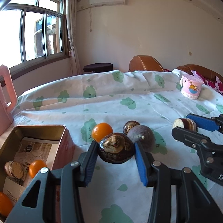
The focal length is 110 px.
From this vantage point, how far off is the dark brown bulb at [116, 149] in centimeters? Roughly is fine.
10 centimeters.
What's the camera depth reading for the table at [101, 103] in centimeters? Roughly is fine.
31 centimeters.
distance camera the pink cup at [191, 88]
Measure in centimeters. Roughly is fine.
32 centimeters.
